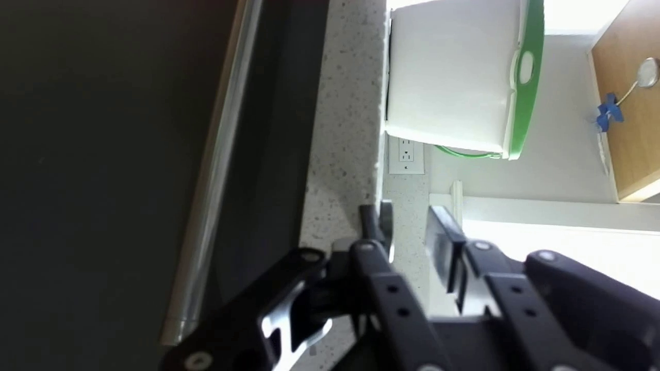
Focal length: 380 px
1. Find the depth of the spot at <274, 115>. [centimetres] Just the number.
21.1
2. Find the real distance, not the image one, between the spot at <383, 291> and the spot at <523, 307>. [centimetres] Just the number.
3.3
3. In the actual world, the spot at <361, 118> is how far from the spot at <638, 51> (centimetres)? Just the number.
82.1
4. Does the spot at <638, 51> appear deeper in the image than the spot at <343, 110>? True or false?
true
5. Guess how far the spot at <361, 118> is from the lens. [centimetres] Just the number.
20.2
6. which is nearer, the spot at <595, 84> or the spot at <523, 307>
spot at <523, 307>
7. What's the distance from my viewpoint to the spot at <383, 291> (centimetres)? Just the number.
9.5
8. what's the real distance the spot at <343, 110> to the spot at <595, 84>
[centimetres] Just the number.
91.8
